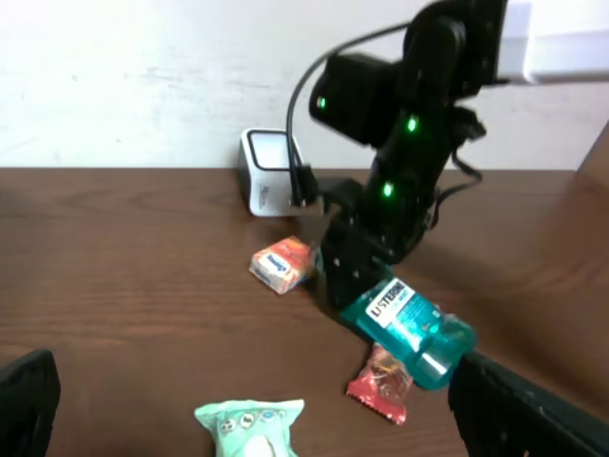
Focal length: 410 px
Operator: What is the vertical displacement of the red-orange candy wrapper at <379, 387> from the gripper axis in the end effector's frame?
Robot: On the wrist cam picture, the red-orange candy wrapper at <379, 387> is away from where the fingers aim, vertically, by 21.4 cm down.
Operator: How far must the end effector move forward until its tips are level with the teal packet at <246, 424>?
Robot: The remaining forward travel before the fingers are even with the teal packet at <246, 424> is 13.8 cm.
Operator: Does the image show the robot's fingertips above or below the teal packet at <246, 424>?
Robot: The robot's fingertips appear above the teal packet at <246, 424> in the image.
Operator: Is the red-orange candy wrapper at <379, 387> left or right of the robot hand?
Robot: The red-orange candy wrapper at <379, 387> is positioned to the gripper's right.
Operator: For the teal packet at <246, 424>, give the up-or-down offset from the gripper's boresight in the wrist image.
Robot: From the hand camera's perspective, the teal packet at <246, 424> is offset from the gripper centerline by 19.1 cm down.
